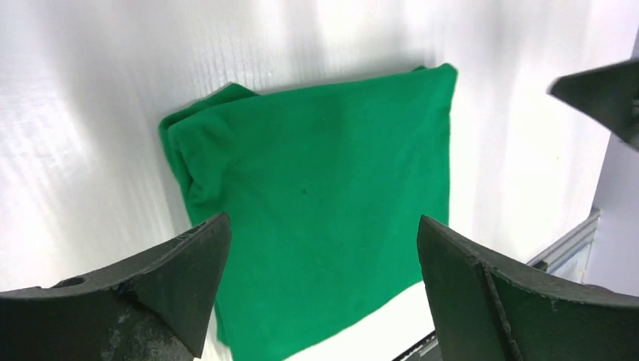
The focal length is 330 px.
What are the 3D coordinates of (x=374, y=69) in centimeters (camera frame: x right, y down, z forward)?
(3.9, -8.9, 25.4)

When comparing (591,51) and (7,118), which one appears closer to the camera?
(7,118)

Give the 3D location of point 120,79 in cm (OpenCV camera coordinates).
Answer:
(-10.7, -5.4, 16.8)

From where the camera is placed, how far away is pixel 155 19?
0.17 m

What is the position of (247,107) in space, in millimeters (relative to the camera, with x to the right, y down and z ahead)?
(-46, -45, 191)

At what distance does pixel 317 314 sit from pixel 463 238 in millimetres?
196

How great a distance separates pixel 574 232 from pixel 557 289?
0.69 m

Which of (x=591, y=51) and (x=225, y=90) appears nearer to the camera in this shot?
(x=225, y=90)

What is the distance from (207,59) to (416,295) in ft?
1.09

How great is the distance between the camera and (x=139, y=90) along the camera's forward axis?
0.17 m

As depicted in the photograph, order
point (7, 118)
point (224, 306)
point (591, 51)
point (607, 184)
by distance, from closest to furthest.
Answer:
point (7, 118)
point (224, 306)
point (591, 51)
point (607, 184)

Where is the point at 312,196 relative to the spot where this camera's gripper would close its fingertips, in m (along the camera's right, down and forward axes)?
(-0.008, -0.008, 0.094)

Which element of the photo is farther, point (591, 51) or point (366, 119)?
point (591, 51)

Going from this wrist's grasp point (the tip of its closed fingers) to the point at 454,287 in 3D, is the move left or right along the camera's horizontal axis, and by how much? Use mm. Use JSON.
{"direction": "right", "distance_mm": 44}

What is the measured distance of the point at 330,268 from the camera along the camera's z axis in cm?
27.5

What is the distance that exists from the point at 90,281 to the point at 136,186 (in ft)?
0.42

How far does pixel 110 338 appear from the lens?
0.214ft

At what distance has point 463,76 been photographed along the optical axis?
1.024ft

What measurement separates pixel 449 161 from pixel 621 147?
1.660ft

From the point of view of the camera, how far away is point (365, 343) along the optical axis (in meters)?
0.36

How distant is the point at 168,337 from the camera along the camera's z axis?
9.0 cm

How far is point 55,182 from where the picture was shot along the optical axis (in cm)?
16.6

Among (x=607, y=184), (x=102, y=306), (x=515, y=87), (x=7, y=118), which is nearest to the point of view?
(x=102, y=306)

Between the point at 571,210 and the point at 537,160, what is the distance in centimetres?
20.4

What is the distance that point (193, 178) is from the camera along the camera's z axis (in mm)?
186

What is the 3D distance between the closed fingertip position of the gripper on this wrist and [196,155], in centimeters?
8.5

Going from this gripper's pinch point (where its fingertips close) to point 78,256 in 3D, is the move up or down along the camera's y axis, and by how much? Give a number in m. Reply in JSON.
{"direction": "down", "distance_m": 0.024}
